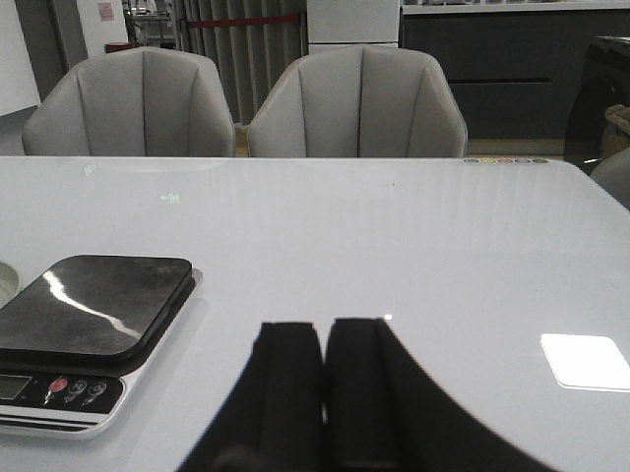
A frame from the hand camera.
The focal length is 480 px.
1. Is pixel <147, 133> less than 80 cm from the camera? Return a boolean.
False
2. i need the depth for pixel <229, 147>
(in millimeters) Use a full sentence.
The distance from the camera to pixel <229, 147> is 1091 mm.
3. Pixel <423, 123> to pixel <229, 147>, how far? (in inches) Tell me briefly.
Straight-line distance, pixel <423, 123> to pixel <229, 147>: 17.0 in.
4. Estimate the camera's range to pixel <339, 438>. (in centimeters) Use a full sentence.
From the viewpoint of this photo, pixel <339, 438> is 8.1 cm away.
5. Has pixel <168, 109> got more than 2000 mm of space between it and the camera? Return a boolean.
False
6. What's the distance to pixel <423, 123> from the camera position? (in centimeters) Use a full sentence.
In camera coordinates, pixel <423, 123> has a depth of 105.8 cm.
